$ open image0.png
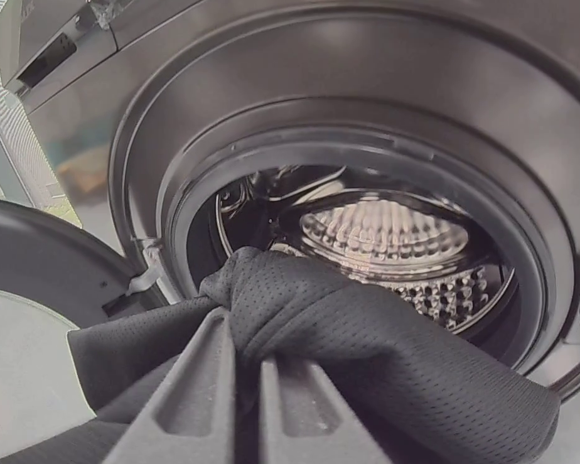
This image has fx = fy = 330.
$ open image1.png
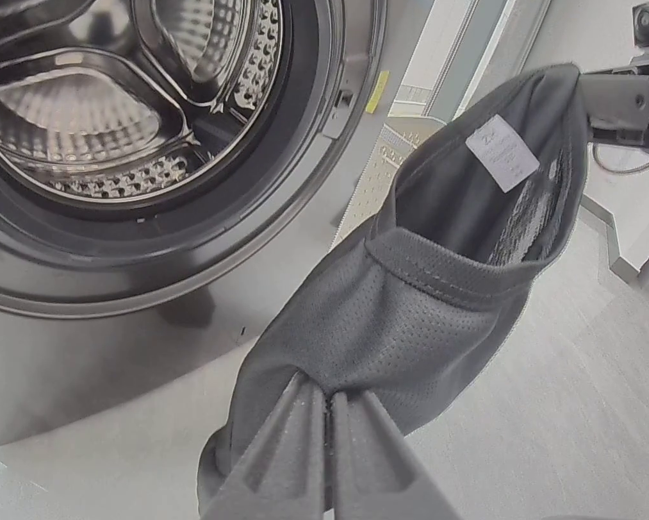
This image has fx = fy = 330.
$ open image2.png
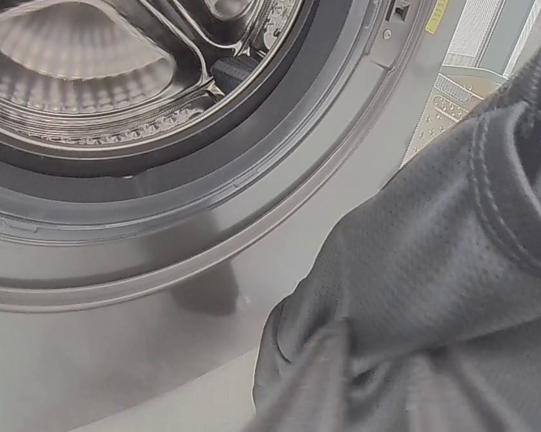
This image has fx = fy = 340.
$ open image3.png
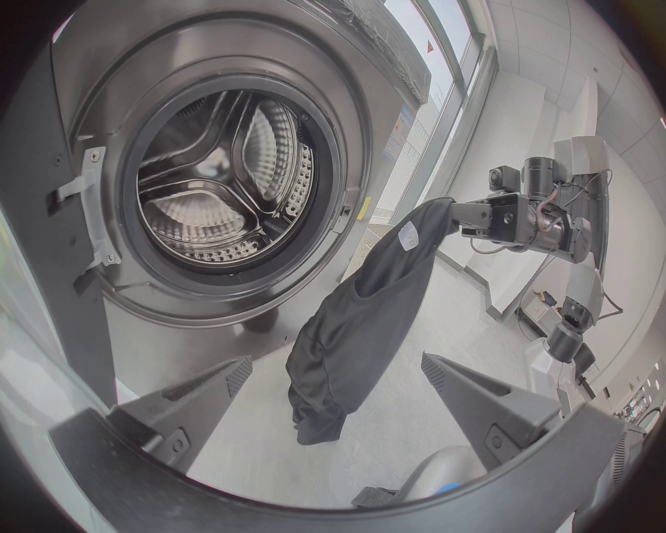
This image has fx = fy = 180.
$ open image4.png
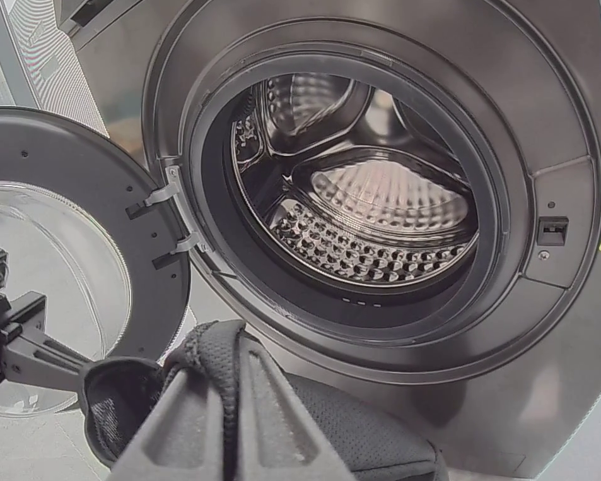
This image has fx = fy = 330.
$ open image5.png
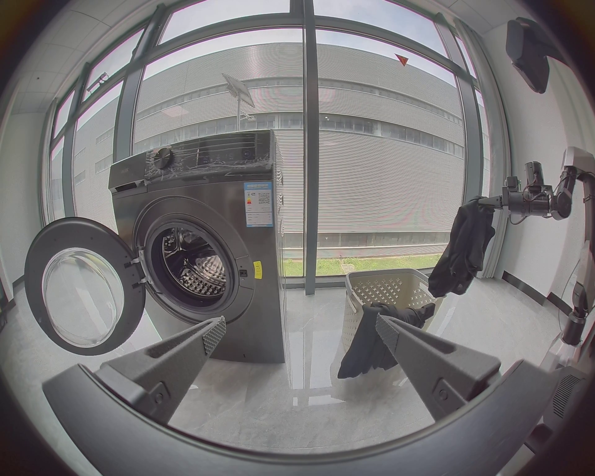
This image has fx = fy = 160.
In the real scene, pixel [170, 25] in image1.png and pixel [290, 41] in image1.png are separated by 0.250 m, point to point.
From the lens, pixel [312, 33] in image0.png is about 0.145 m away.
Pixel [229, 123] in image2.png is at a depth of 0.298 m.
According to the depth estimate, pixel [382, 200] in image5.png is 1.059 m from the camera.
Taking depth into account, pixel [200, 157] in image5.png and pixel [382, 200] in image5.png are 1.118 m apart.
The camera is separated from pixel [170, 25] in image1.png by 0.388 m.
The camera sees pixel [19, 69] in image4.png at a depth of 1.605 m.
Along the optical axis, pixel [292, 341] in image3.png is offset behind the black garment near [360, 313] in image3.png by 0.352 m.
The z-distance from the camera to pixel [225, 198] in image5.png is 0.373 m.
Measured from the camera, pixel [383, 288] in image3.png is 0.206 m away.
